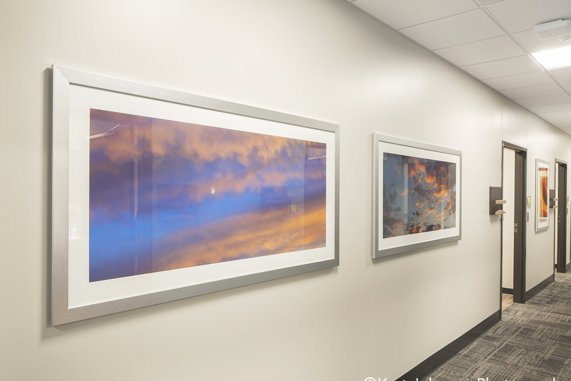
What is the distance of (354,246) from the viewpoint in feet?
6.90

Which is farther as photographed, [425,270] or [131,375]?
[425,270]

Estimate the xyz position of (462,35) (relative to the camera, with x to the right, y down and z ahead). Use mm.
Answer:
(1131, -987, 2452)

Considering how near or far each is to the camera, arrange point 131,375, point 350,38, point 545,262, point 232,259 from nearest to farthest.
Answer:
point 131,375 → point 232,259 → point 350,38 → point 545,262

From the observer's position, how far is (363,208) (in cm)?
216

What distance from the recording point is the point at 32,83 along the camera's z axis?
105 cm

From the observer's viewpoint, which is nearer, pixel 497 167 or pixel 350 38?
pixel 350 38

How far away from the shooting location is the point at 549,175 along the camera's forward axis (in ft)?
17.7

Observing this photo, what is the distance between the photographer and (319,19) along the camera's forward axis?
6.18 feet

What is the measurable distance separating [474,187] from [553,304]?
7.71 feet

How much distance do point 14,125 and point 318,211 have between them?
1.23 meters

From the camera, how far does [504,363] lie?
2903 mm

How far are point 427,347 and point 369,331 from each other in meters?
0.83

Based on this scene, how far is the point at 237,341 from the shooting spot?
4.95 ft

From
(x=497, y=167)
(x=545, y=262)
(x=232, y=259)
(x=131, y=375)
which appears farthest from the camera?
(x=545, y=262)

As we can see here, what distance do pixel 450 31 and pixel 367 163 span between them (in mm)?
1024

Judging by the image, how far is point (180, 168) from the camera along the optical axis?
52.0 inches

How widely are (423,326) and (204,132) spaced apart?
2.17 metres

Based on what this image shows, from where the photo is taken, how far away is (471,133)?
3.32 meters

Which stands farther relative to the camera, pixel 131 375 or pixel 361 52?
pixel 361 52

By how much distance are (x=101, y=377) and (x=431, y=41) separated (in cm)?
259

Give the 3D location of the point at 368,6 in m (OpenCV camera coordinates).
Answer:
(0.45, -0.99, 2.08)

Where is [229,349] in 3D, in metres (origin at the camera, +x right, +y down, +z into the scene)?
(-0.22, 0.62, 1.48)
